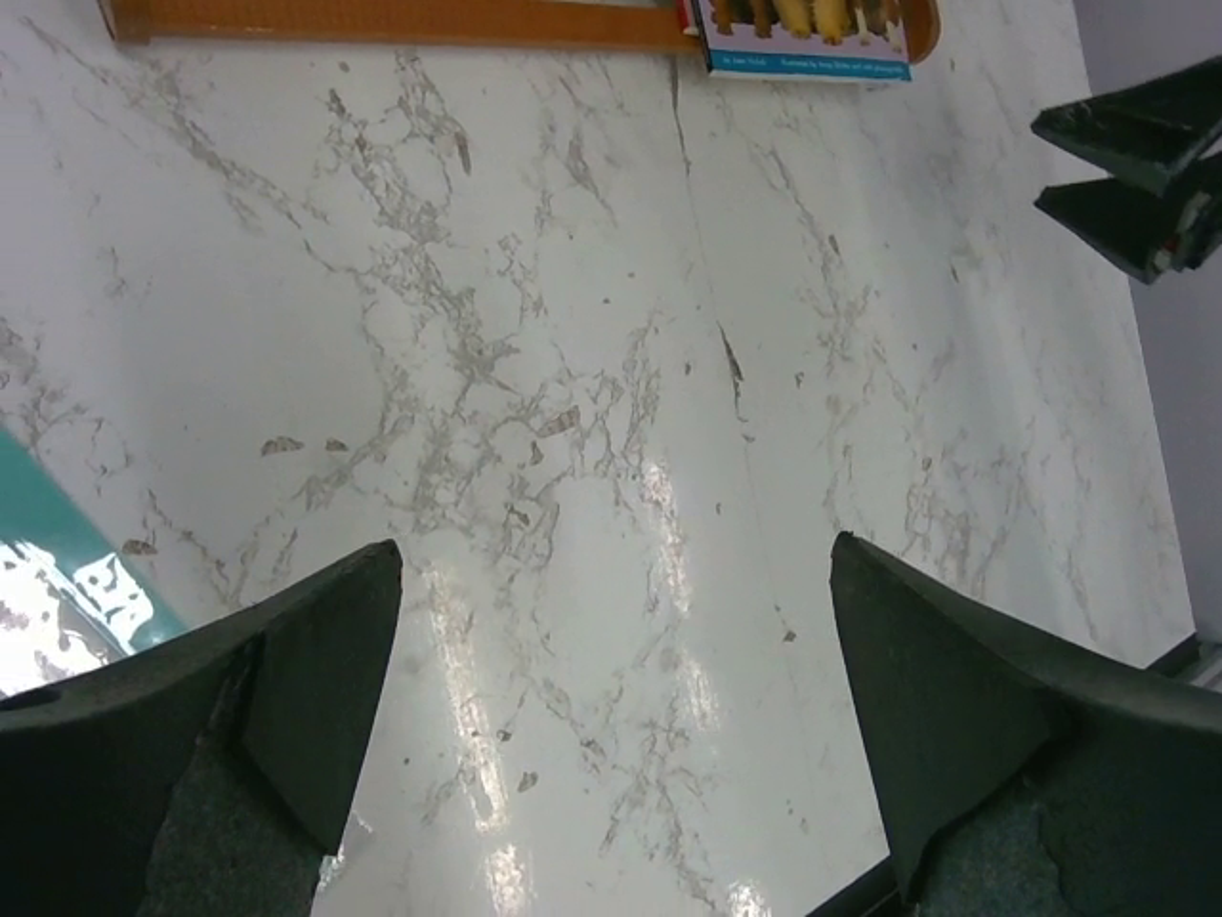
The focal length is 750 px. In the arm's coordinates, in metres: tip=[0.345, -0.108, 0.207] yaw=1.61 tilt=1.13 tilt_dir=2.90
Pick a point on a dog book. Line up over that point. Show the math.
Dog book: at (770, 39)
Where the gripper would land: (385, 574)
Offset right in the image ≈ 0.184 m
Offset up in the image ≈ 0.294 m
Image right, in the arm's axes = (cos(yaw), sin(yaw)) = (cos(1.61), sin(1.61)) = (-0.039, 0.999)
Image up, in the arm's axes = (-sin(yaw), cos(yaw)) = (-0.999, -0.039)
Move = offset right × image right + offset up × image up = 0.184 × (-0.039, 0.999) + 0.294 × (-0.999, -0.039) = (-0.301, 0.172) m
Target = tip + move = (0.345, -0.108) + (-0.301, 0.172) = (0.044, 0.064) m
Length of the move = √((-0.301)² + 0.172²) = 0.347 m
Lined up to begin with (within 0.02 m)? 0.347 ≥ 0.02, so no
